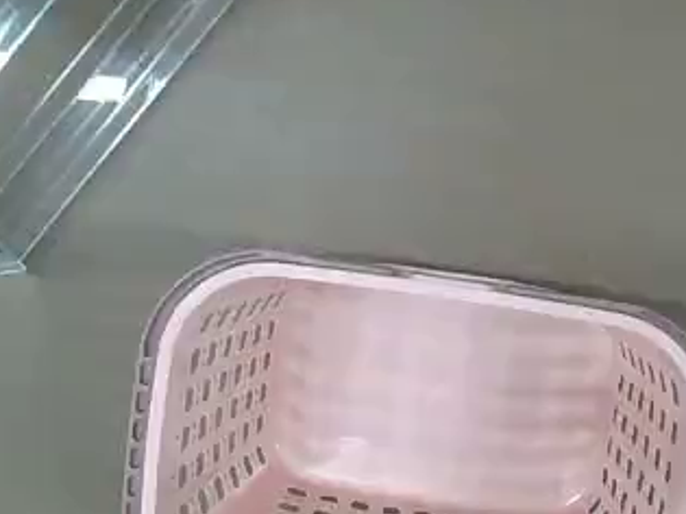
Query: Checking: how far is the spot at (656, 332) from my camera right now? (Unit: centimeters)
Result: 40.1 centimeters
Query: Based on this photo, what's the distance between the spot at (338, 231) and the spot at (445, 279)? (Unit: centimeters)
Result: 18.6 centimeters
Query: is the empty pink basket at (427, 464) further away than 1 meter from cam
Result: no
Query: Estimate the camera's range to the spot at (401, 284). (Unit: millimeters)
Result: 426 millimeters
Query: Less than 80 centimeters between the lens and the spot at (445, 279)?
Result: yes
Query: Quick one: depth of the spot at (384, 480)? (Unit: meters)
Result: 0.602 meters
